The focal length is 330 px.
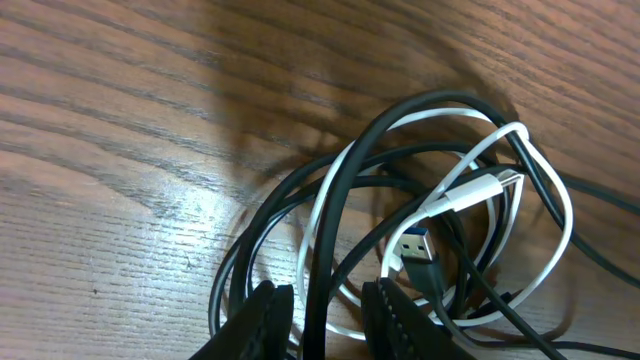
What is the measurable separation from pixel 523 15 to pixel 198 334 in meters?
0.204

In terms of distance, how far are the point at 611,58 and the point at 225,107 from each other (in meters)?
0.175

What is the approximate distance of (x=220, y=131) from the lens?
128 mm

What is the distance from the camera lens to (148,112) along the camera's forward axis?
121 millimetres

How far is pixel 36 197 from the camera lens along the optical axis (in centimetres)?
12.3

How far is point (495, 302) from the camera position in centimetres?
16.0

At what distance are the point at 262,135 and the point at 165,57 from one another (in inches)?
1.75

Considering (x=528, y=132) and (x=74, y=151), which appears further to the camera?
(x=528, y=132)

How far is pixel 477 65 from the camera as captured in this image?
138mm

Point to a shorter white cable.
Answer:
(480, 190)

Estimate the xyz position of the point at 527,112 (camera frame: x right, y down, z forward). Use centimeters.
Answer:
(9.5, -3.2, 14.9)

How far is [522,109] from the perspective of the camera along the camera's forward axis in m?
0.148

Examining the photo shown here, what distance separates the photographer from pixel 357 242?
0.154 meters

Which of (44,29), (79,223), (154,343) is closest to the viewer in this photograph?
(44,29)

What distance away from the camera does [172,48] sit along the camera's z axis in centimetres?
11.6

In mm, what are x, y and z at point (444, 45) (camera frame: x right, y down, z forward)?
(50, -56, 133)

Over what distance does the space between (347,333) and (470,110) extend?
121 mm

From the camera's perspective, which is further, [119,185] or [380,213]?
[380,213]
